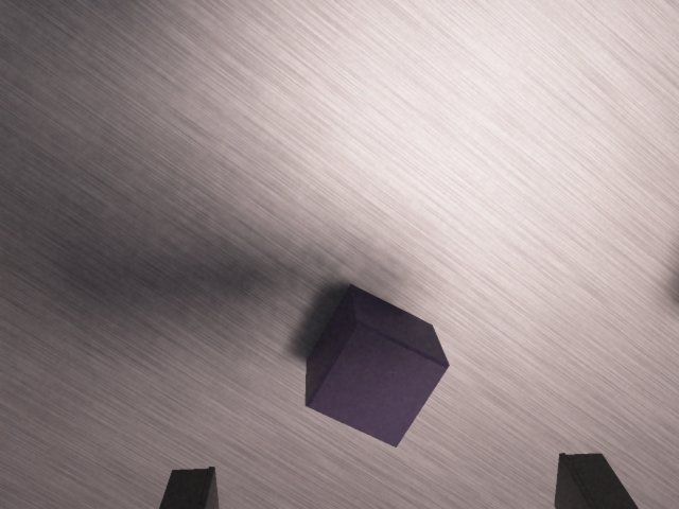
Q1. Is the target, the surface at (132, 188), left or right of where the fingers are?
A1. left

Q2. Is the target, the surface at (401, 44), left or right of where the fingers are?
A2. right

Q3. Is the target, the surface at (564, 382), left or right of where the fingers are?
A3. right

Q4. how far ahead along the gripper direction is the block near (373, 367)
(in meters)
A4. 0.061 meters

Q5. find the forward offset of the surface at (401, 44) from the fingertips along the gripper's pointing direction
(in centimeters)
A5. 9.4 centimeters

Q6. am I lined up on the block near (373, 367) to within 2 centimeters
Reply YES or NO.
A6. YES

